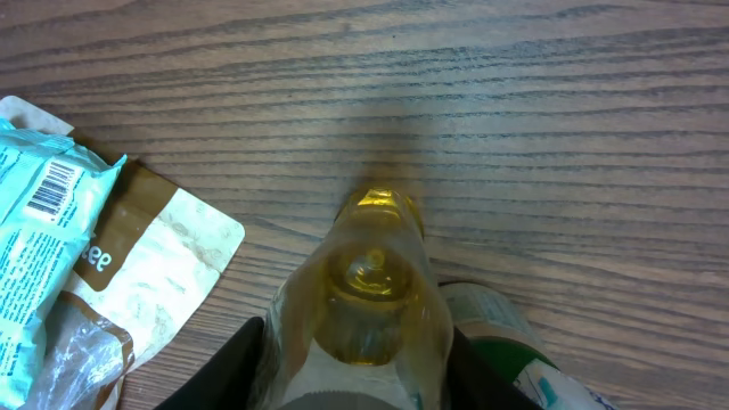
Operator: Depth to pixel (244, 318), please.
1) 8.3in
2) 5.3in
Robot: 1)
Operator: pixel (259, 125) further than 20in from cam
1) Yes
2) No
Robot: 2)
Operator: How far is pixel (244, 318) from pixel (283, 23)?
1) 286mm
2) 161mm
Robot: 2)
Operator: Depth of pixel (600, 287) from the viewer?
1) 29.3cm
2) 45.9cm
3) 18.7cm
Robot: 3)
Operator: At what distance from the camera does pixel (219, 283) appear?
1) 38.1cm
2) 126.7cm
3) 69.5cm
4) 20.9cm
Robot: 4)
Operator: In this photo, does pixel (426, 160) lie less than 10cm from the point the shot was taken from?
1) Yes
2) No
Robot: 2)
